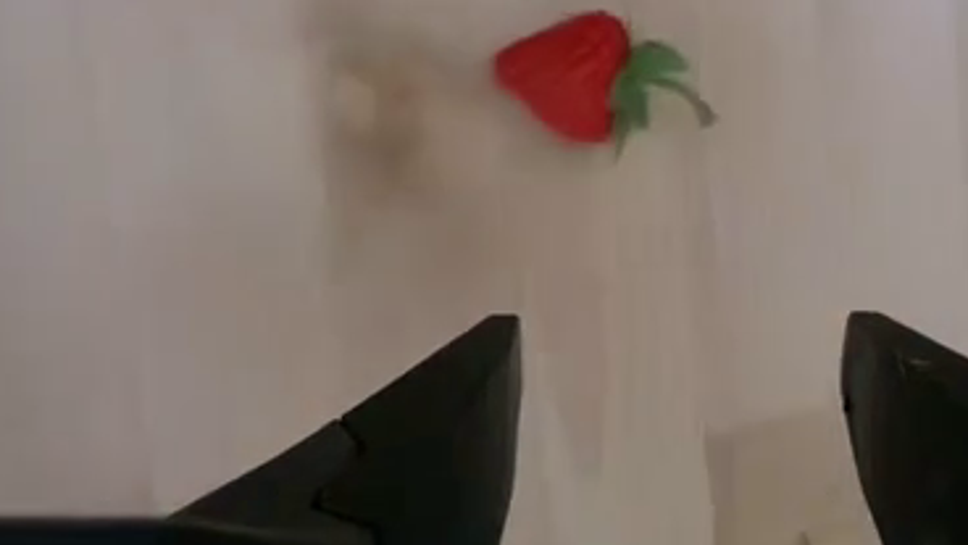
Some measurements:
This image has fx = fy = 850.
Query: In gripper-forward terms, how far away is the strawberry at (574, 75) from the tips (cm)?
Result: 10.5
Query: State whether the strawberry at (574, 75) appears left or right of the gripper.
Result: left
